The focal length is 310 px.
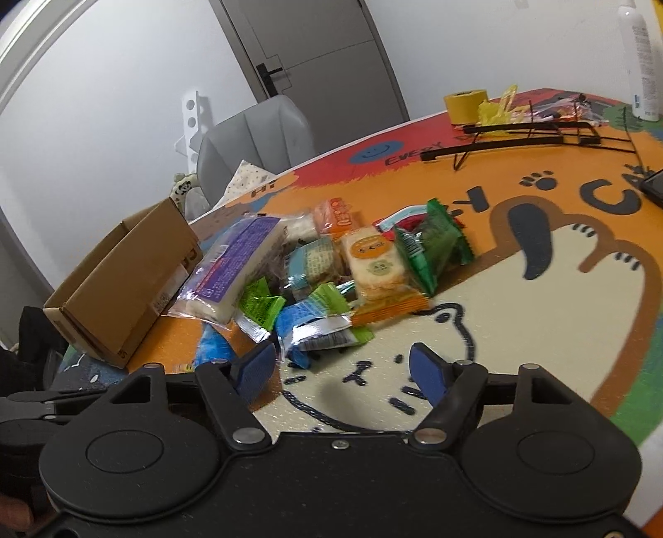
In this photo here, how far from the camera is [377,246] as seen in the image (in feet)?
0.730

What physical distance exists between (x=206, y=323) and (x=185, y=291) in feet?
0.107

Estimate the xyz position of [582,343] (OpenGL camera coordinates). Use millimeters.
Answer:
(130, -38, -125)

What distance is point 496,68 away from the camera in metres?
0.762

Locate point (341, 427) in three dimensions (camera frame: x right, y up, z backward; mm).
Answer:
(1, -81, -149)

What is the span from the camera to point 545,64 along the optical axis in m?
0.545

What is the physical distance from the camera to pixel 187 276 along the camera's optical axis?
370 mm

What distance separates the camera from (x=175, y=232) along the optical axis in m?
0.347

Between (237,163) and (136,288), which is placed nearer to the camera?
(136,288)

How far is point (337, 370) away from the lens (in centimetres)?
18.1

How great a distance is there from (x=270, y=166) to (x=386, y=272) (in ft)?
3.327

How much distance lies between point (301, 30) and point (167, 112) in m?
0.990

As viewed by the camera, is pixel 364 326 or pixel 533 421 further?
pixel 364 326

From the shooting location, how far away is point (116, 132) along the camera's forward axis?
152.9 centimetres

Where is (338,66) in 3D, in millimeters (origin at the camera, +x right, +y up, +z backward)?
(-11, 1290, -1620)

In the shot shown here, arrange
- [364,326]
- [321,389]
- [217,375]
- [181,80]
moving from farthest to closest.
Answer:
1. [181,80]
2. [364,326]
3. [321,389]
4. [217,375]

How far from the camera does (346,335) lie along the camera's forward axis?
186mm

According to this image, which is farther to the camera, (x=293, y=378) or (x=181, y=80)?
(x=181, y=80)

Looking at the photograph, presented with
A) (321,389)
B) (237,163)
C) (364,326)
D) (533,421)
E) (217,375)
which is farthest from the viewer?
(237,163)

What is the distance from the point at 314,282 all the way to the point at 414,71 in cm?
164.6

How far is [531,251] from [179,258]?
1.208 ft

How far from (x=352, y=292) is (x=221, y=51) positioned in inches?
77.86

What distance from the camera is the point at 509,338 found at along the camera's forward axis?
0.150m
